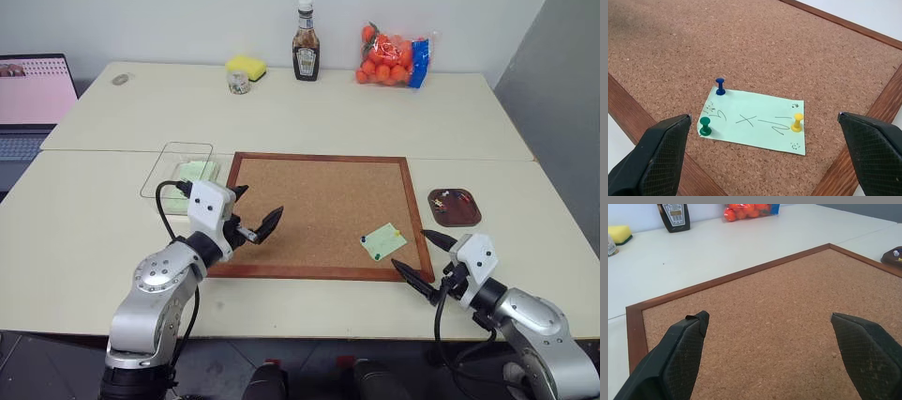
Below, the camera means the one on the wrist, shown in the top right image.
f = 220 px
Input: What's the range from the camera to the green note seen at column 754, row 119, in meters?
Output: About 0.161 meters from the camera.
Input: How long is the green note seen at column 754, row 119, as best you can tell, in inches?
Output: Around 3.0 inches long.
